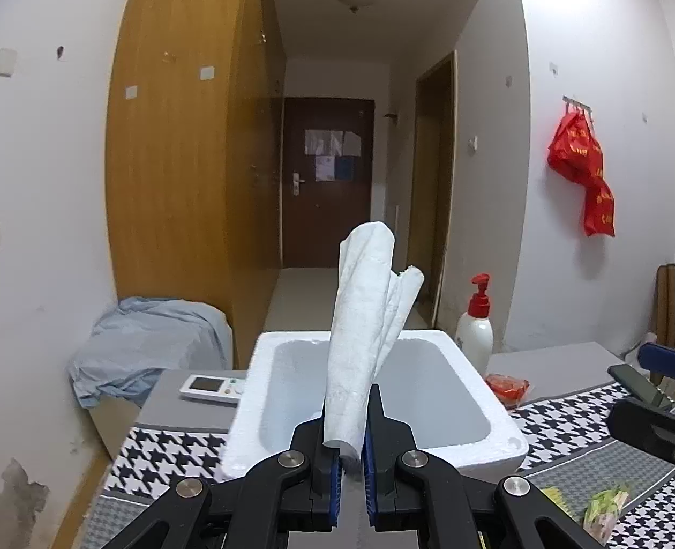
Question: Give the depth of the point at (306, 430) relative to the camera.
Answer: Approximately 0.09 meters

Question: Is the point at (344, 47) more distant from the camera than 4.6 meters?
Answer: No

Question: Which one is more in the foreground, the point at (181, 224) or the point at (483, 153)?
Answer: The point at (181, 224)

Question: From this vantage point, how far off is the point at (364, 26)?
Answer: Approximately 2.42 meters

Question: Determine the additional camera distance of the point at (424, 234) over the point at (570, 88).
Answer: Approximately 1.74 meters

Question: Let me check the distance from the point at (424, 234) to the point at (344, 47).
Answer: Approximately 2.26 meters

